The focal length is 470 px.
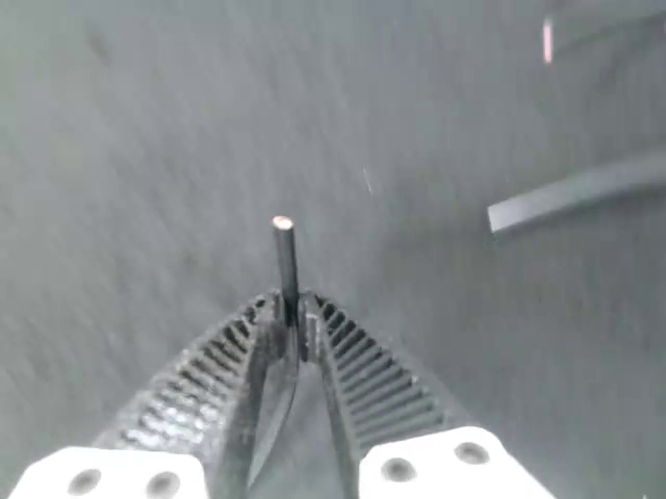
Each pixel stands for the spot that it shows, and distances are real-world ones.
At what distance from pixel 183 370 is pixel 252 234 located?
0.268ft

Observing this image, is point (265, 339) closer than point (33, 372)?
Yes

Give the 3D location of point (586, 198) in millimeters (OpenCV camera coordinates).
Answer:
(81, -14, 148)

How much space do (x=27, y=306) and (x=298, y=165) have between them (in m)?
0.125

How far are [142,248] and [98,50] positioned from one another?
0.083m

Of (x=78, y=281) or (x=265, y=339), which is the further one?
(x=78, y=281)

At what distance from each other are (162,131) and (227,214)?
1.67 inches

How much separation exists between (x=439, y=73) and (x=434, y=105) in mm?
11

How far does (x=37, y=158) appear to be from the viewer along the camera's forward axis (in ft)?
0.638

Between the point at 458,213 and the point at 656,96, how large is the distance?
0.069 meters

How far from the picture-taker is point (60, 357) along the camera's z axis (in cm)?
18.7

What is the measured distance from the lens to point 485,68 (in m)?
0.157

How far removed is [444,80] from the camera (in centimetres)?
16.0

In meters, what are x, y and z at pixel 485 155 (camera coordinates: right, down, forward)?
(0.052, -0.029, 0.155)

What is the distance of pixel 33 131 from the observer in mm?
195

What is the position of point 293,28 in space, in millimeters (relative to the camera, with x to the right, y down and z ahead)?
(-12, -78, 173)

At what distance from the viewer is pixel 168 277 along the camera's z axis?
0.179 meters

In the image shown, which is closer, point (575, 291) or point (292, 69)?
point (575, 291)

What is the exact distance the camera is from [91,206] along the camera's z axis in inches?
7.39

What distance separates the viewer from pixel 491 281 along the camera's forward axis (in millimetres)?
153

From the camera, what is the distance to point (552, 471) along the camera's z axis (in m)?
0.145

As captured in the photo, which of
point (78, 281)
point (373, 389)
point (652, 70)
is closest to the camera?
point (373, 389)

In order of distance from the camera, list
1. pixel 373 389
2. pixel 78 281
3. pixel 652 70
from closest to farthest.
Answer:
pixel 373 389 < pixel 652 70 < pixel 78 281
